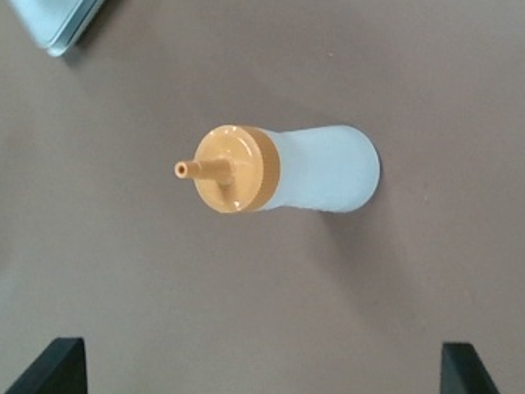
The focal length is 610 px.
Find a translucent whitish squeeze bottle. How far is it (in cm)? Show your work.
Pixel: (247, 169)
Edge pixels: (277, 133), (277, 207)
Size in the image = 207 - 133 = 74 px
Actual size: about 4.6 cm
Depth = focal length * actual size / size in the image = 610 * 4.6 / 74 = 37.9 cm
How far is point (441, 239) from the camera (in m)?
0.455
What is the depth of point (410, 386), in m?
0.461
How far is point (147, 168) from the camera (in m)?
0.605
